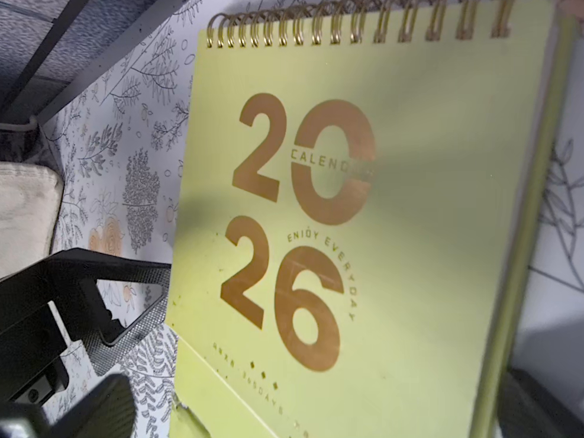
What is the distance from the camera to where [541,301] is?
93 millimetres

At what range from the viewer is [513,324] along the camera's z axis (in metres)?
0.10

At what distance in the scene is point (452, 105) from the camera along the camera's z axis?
0.316 feet

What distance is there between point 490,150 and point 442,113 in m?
0.01

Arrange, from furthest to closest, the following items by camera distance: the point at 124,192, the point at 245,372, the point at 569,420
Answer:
the point at 124,192
the point at 245,372
the point at 569,420

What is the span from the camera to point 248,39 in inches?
6.04

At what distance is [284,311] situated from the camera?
14.6cm

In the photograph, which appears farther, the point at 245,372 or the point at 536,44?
the point at 245,372

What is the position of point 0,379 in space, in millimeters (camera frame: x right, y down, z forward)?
(-129, 65, 193)

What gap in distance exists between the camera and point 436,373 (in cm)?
10.6

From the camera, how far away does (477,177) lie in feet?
0.30

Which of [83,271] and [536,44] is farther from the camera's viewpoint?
[83,271]

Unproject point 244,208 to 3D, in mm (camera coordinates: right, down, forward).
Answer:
(-19, -5, 160)

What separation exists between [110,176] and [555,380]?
0.30 meters

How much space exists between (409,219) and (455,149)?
2.1cm

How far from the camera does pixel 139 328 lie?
242 mm

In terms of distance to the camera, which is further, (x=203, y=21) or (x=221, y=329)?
(x=203, y=21)

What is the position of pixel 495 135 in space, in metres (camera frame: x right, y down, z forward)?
(0.048, -0.018, 0.090)

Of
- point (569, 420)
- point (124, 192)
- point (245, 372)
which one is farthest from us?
point (124, 192)

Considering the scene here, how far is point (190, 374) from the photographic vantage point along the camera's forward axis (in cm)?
20.2

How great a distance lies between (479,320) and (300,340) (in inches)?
2.46

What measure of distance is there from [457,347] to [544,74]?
2.51 inches

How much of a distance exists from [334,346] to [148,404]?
0.17 m
